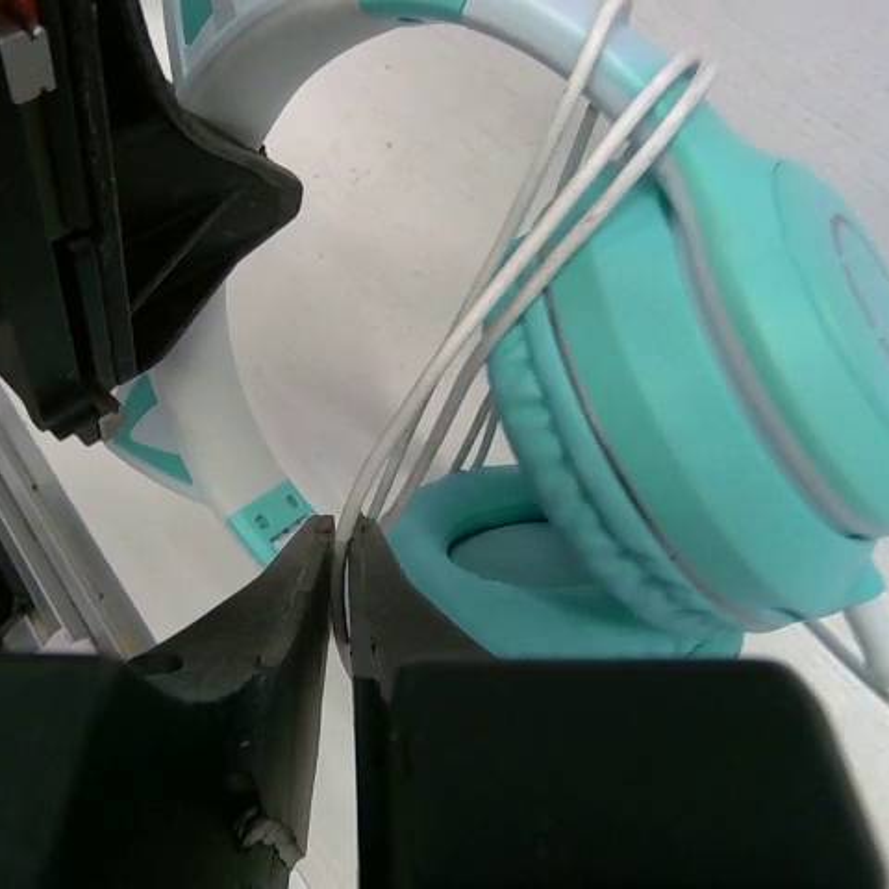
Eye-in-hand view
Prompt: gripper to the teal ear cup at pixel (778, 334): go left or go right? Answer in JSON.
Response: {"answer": "right"}

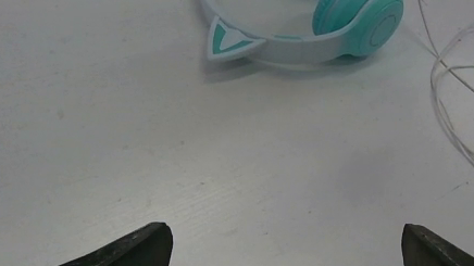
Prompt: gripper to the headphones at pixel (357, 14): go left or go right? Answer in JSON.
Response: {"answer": "right"}

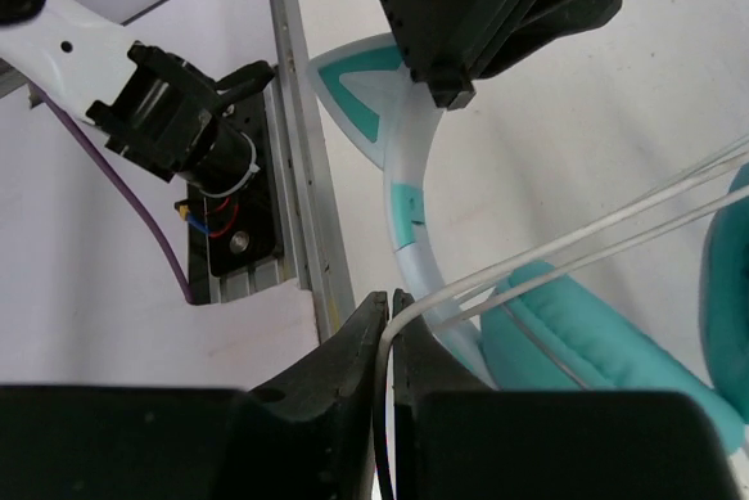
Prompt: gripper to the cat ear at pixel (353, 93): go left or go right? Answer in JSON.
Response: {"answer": "left"}

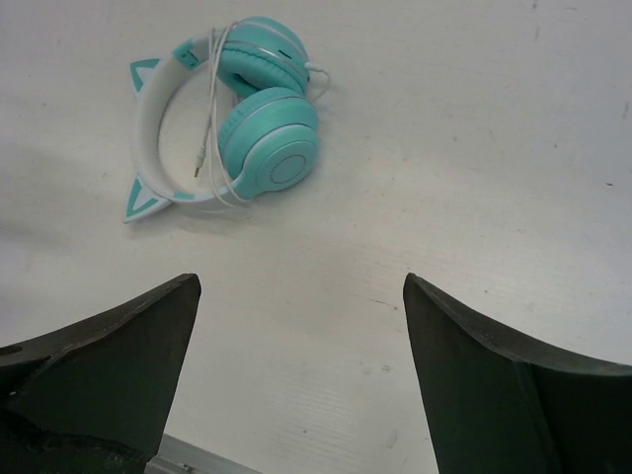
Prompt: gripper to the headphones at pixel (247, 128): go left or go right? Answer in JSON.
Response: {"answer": "left"}

